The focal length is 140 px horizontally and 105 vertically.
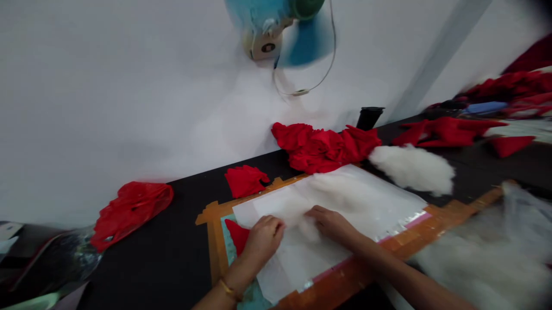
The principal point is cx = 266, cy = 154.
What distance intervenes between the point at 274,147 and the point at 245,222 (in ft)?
1.416

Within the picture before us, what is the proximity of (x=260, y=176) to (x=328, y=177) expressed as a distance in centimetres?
23.1

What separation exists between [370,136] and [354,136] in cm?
5.6

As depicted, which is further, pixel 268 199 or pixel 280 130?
pixel 280 130

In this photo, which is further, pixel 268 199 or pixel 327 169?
pixel 327 169

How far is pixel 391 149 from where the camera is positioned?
45.8 cm

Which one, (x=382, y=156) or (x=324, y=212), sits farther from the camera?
(x=382, y=156)

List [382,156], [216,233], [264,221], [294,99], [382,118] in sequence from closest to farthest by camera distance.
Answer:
[264,221]
[216,233]
[382,156]
[294,99]
[382,118]

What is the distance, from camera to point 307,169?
0.512 meters

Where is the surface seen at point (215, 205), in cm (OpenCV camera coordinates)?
(-17.9, 23.5, 47.1)

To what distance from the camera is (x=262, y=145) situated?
669mm

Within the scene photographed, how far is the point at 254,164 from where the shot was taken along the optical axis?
0.908m

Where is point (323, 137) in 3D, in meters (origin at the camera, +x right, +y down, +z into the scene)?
(0.218, -0.086, 0.518)

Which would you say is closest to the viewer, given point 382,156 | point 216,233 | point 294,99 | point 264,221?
point 264,221

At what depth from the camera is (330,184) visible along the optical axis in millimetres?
436

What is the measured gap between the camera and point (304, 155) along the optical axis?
1.708 ft

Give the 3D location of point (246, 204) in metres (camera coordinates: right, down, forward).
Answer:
(-0.070, 0.225, 0.461)

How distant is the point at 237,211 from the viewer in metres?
0.440

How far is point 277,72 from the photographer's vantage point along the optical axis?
0.459 meters

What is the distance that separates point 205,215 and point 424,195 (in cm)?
68.8

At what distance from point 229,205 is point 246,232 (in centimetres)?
14.3

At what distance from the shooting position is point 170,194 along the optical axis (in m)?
0.522

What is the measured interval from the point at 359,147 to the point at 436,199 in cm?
29.0
